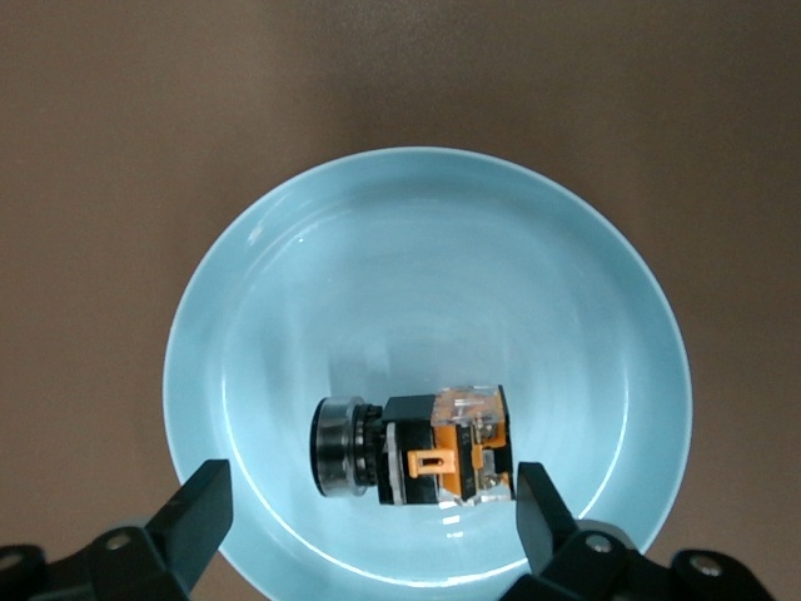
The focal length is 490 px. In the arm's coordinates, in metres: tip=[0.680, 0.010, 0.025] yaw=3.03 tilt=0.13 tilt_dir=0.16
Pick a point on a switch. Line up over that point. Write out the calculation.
Switch: pixel (419, 446)
Spot straight below the gripper: (374, 489)
Gap right in the image ≈ 0.016 m
Gap up in the image ≈ 0.018 m
Image right, in the arm's axes = (cos(yaw), sin(yaw)) = (cos(3.03), sin(3.03)) = (-0.994, 0.111)
Image up, in the arm's axes = (-sin(yaw), cos(yaw)) = (-0.111, -0.994)
Move = gap right × image right + gap up × image up = 0.016 × (-0.994, 0.111) + 0.018 × (-0.111, -0.994) = (-0.018, -0.016) m
Goal = tip + move = (0.680, 0.010) + (-0.018, -0.016) = (0.662, -0.006) m
Distance to move = √((-0.018)² + (-0.016)²) = 0.024 m
Already lined up (within 0.02 m)? 0.024 ≥ 0.02, so no
